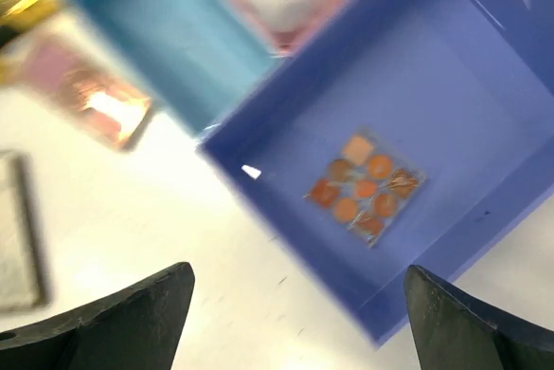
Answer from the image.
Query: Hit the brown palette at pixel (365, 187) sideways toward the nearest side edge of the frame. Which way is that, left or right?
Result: right
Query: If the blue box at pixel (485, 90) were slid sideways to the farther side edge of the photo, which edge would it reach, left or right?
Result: left
